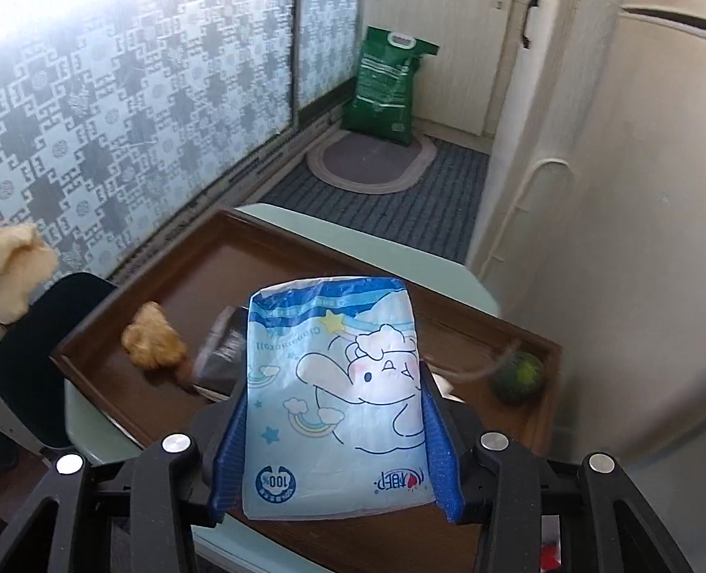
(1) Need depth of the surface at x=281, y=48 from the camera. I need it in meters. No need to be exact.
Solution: About 0.84 meters
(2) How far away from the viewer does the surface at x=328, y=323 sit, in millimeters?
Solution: About 115 millimeters
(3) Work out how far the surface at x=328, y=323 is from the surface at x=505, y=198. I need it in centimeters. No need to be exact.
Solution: About 53 centimeters
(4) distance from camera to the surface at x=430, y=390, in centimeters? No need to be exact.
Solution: About 10 centimeters
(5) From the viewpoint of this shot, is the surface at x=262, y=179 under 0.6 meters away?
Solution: Nope
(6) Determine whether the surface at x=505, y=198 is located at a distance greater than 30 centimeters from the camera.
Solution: Yep
